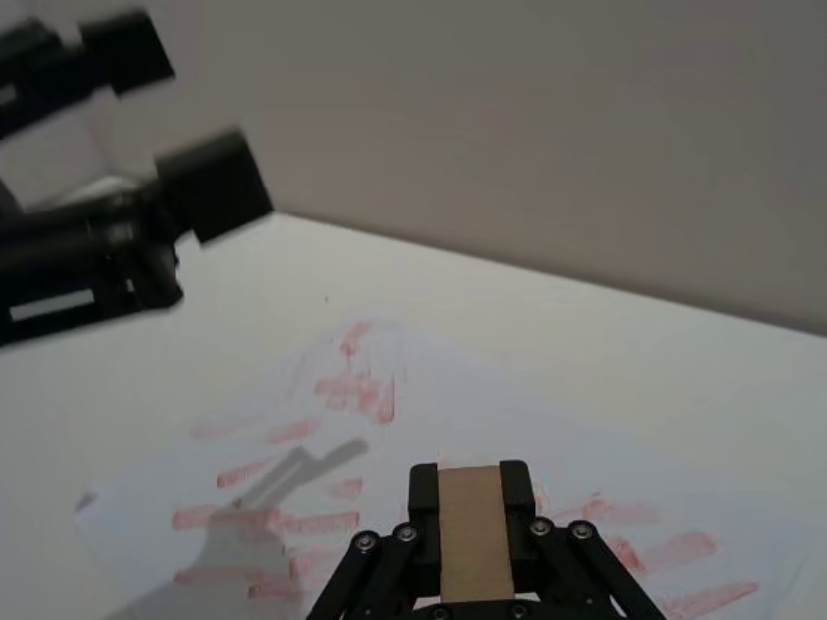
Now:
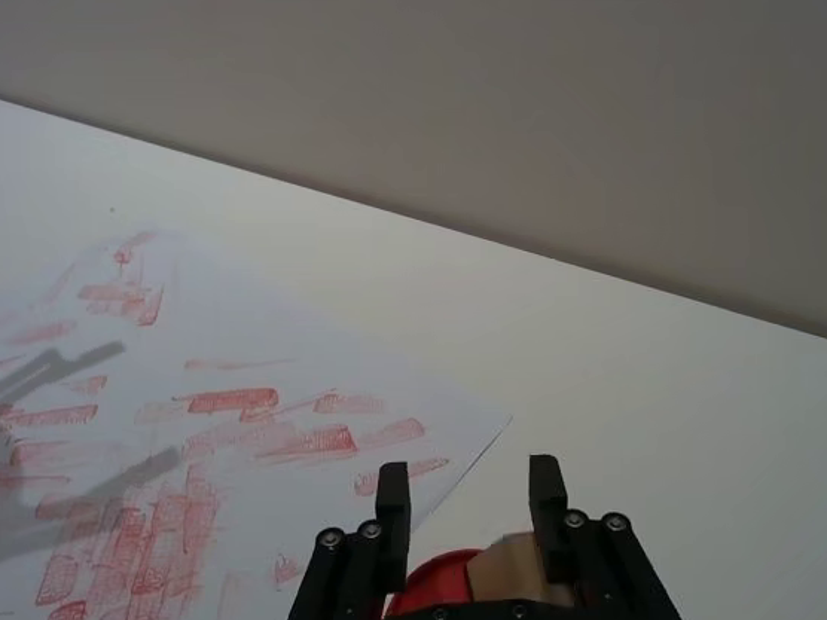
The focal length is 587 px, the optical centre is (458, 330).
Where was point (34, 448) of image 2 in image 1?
[309, 559]
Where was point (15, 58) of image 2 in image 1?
hidden
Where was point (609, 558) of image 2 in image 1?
on the gripper
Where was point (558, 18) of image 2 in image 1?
[818, 76]
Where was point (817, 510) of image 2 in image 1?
out of view
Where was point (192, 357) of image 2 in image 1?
[440, 457]
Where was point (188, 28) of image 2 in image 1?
[390, 120]
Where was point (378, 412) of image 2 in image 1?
[656, 523]
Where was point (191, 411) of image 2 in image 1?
hidden
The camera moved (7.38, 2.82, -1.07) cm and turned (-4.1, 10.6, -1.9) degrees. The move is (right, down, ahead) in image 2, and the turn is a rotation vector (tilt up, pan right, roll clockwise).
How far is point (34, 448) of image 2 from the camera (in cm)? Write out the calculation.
Match in image 1: (309, 559)
Lens distortion: small
Without the rotation = (309, 559) rotated by (4.1, -10.6, 1.9) degrees = (184, 518)
Disparity in x = 184 − 34 = 150 px
Pixels from centre = 184 − 458 = -274 px
Depth = (focal length × move right − pixels from centre × move ahead) ÷ disparity = (587 × 7.38 − (-274) × (-1.07)) ÷ 150 = (4332.06 − 293.18) ÷ 150 = 4038.88 ÷ 150 = 26.9 cm
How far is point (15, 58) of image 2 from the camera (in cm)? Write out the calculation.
Match in image 1: hidden, so can't triangulate
Depth ≈ 52.1 cm
